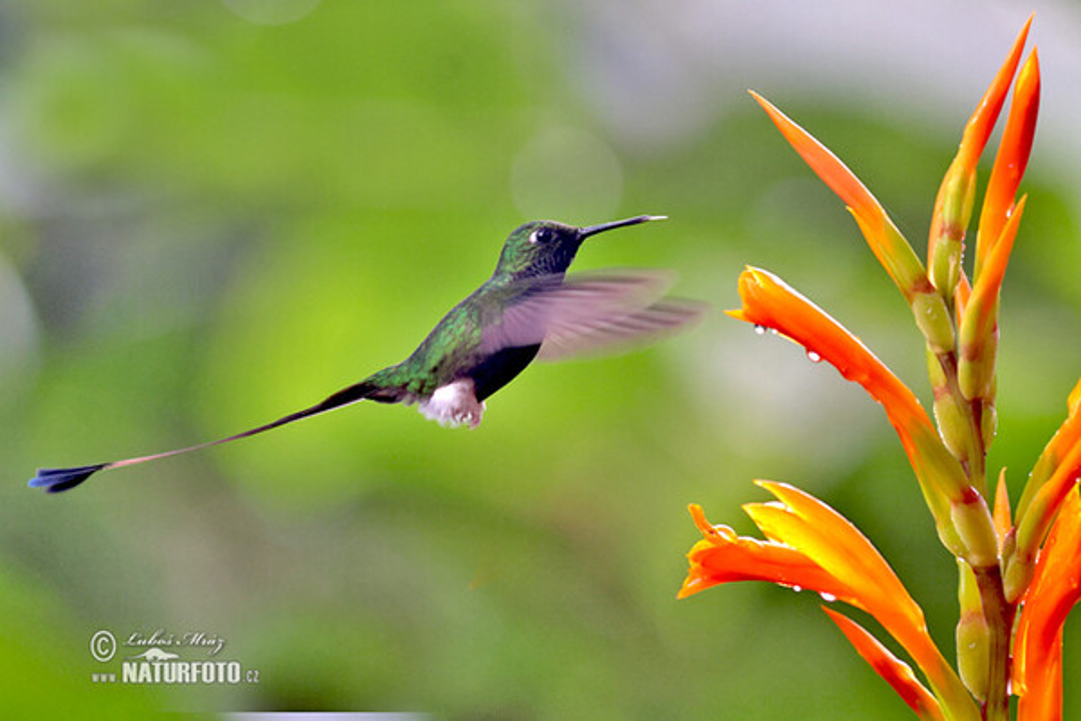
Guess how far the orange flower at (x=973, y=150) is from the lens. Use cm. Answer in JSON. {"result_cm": 24.2}
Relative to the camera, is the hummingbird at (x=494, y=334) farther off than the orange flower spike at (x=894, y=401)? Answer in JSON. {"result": true}
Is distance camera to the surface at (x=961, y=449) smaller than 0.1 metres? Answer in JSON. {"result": false}
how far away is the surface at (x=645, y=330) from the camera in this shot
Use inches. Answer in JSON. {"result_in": 11.9}
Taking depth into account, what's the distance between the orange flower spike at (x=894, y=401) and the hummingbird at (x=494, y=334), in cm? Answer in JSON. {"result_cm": 10.5}
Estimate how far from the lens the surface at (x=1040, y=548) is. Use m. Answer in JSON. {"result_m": 0.248}
